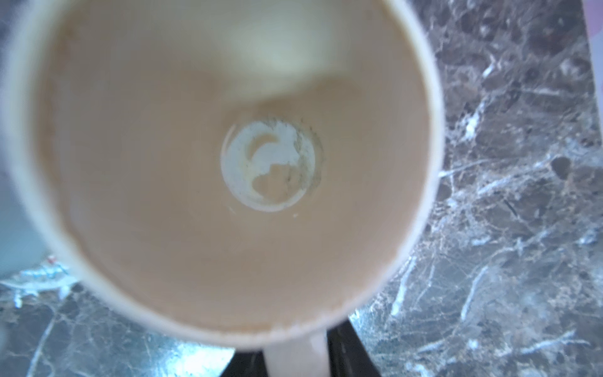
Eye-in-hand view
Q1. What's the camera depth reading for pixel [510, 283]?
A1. About 6.2 in.

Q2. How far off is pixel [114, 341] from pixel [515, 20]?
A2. About 13.4 in.

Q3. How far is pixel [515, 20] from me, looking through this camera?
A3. About 5.9 in.

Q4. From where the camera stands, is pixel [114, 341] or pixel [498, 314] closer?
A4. Pixel [114, 341].

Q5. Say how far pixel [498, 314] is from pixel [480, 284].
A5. About 1.1 in.

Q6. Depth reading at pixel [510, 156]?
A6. About 6.1 in.

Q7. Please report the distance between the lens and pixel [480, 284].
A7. About 6.1 in.

